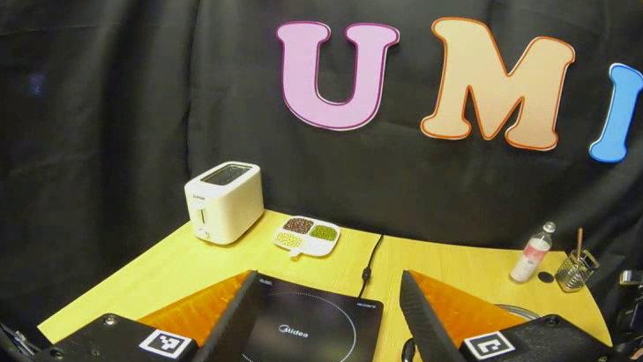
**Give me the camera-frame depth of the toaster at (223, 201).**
It's 60.3 centimeters away.

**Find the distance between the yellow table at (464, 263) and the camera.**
Roughly 65.1 centimeters.

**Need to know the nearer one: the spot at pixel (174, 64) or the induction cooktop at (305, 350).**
The induction cooktop at (305, 350) is the nearer one.

